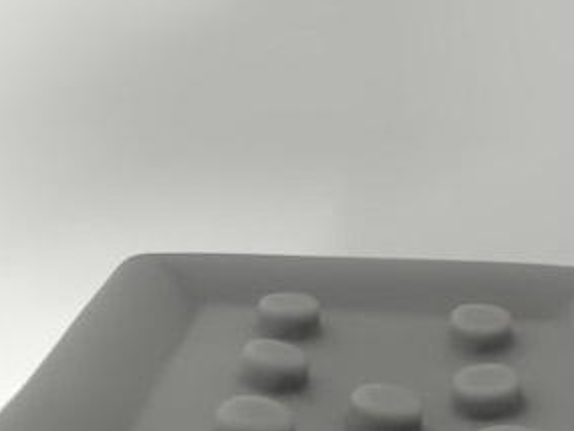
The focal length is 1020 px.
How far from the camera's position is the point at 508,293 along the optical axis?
10.4 centimetres

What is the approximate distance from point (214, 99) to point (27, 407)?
0.08 m

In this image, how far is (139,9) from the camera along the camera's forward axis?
0.484ft

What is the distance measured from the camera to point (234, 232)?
0.15 metres

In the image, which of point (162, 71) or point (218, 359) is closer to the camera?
point (218, 359)

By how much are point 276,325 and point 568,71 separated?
0.07 m

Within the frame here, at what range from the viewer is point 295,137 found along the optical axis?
0.490 ft

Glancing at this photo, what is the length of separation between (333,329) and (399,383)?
12 millimetres

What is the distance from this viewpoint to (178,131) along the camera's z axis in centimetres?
15.1

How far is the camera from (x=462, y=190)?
5.86 inches

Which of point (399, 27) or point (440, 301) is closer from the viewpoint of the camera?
point (440, 301)

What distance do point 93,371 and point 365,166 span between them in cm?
7.2

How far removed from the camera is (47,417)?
0.08 metres

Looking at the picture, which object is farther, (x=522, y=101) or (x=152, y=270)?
(x=522, y=101)

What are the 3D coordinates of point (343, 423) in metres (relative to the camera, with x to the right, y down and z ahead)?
(0.004, 0.017, 0.081)

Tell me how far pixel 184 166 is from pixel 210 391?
7.1 centimetres

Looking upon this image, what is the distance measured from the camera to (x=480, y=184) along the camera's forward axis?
0.15m

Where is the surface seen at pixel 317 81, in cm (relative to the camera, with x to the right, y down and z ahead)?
(0.4, -1.9, 14.7)

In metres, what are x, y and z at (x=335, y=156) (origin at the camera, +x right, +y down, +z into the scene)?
(0.007, -0.009, 0.149)

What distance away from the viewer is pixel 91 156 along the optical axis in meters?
0.15

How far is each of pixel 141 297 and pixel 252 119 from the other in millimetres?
55
